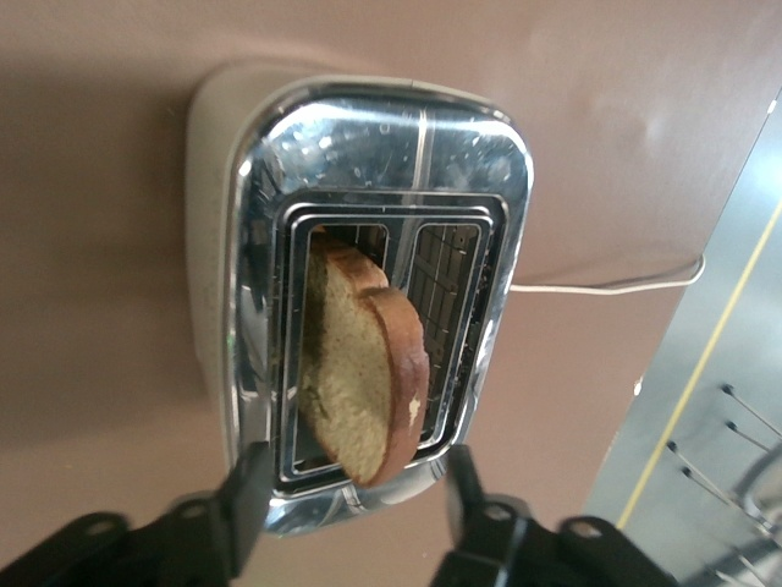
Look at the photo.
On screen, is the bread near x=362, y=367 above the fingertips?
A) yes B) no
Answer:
A
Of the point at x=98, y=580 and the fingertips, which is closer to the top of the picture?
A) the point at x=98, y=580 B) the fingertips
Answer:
B
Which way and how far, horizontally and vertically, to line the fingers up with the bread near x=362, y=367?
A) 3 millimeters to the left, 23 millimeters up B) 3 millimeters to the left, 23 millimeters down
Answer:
A
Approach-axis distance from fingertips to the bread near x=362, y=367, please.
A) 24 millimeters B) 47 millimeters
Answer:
B
